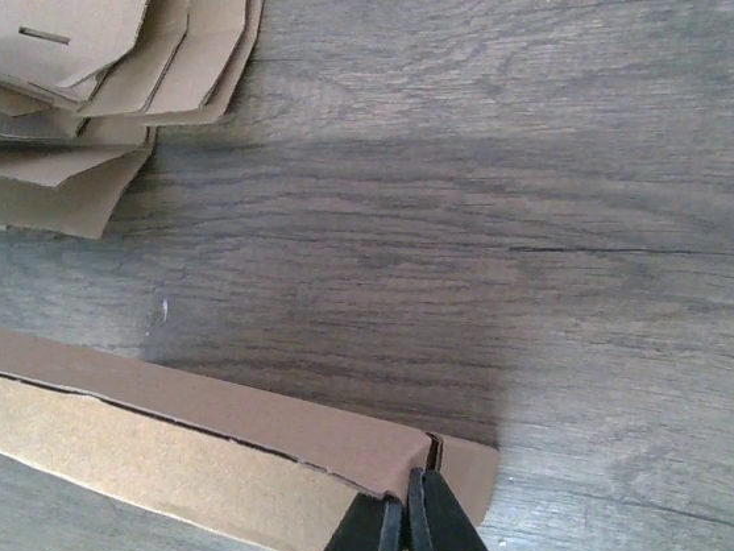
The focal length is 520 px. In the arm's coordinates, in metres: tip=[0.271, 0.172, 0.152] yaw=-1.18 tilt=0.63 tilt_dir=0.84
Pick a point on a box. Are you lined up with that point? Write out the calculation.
Box: pixel (174, 442)
Spot straight below the gripper: (497, 431)
Error right in the image ≈ -0.050 m
Error up in the image ≈ 0.010 m, ignoring height (the point only appears below the landing spot because of the viewpoint)
Image right, in the arm's axes = (cos(yaw), sin(yaw)) = (cos(-1.18), sin(-1.18)) = (0.381, -0.925)
Image up, in the arm's axes = (-sin(yaw), cos(yaw)) = (0.925, 0.381)
Move = error right × image right + error up × image up = -0.050 × (0.381, -0.925) + 0.010 × (0.925, 0.381) = (-0.010, 0.050) m
Target = tip + move = (0.271, 0.172) + (-0.010, 0.050) = (0.261, 0.222) m
Distance to move = √((-0.010)² + 0.050²) = 0.051 m
Lined up (within 0.02 m)? 0.051 ≥ 0.02, so no
